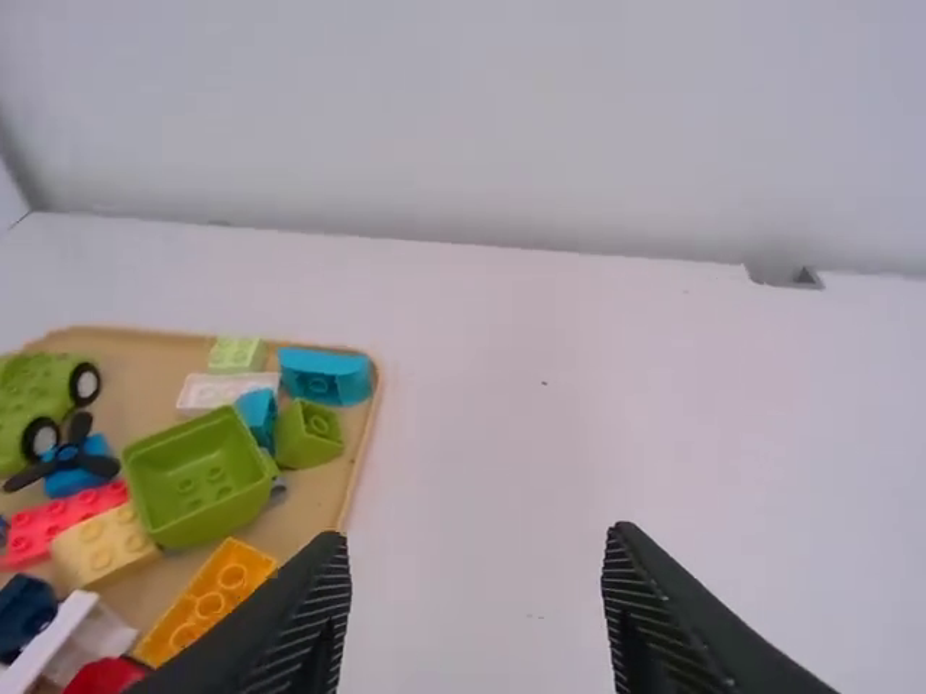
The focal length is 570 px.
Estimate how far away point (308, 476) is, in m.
0.354
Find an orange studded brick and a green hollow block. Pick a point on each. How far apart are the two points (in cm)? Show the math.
Orange studded brick: pixel (219, 593), depth ≈ 27.8 cm
Green hollow block: pixel (200, 479), depth ≈ 32.7 cm
Difference across the image ≈ 5.6 cm
Depth difference = 32.7 - 27.8 = 4.9 cm
Distance = √(difference across the image² + depth difference²) = √(5.6² + 4.9²) = 7.4 cm
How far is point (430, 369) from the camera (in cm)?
42.7
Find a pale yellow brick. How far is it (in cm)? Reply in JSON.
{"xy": [106, 547], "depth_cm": 29.1}
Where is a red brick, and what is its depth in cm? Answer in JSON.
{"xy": [65, 522], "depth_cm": 31.1}
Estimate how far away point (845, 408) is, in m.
0.411
